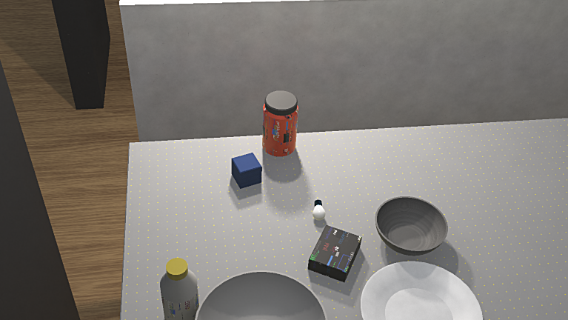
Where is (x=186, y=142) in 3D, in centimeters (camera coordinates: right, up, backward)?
(-19.3, 3.4, -127.5)

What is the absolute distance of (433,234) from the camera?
110.7 cm

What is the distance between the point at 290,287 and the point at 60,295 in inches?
27.64

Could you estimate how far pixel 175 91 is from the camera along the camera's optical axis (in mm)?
1526

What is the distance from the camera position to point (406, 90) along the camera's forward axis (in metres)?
1.620

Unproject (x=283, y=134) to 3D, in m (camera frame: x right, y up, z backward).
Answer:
(-0.001, 0.048, -1.210)

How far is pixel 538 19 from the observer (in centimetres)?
152.8

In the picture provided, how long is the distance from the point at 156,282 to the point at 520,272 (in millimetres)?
602

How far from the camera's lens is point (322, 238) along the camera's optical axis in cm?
107.1

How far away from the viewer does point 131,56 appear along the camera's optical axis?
1445mm

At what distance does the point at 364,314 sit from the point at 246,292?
0.183 meters

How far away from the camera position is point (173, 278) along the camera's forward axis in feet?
2.924

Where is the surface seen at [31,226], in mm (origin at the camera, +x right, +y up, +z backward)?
(-486, -128, -1247)

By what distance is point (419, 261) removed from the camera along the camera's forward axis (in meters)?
1.051

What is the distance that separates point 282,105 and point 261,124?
45.1cm

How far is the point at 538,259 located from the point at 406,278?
0.802 ft

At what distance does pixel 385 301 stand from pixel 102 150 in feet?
5.898

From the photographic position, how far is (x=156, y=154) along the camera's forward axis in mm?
1246
